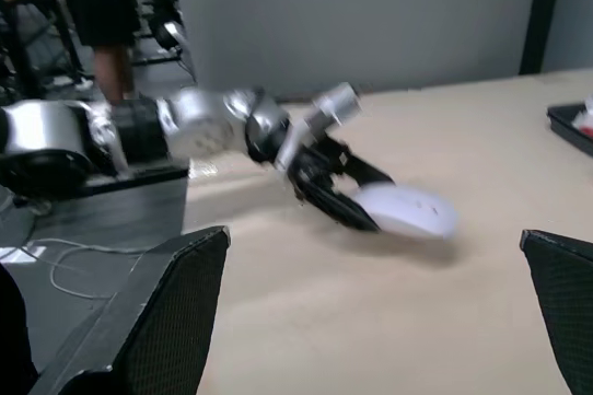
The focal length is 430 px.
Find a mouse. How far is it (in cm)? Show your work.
Position in the image: (409, 211)
Edges: (358, 202), (456, 219)
Size in pixels = sqrt((456 - 358)**2 + (219 - 202)**2) = 99 px
Physical size ~ 9.2 cm
Depth = focal length * physical size / size in pixels = 430 * 9.2 / 99 = 40.0 cm
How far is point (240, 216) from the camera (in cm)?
44.9
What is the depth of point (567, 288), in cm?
8.4
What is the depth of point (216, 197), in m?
0.476
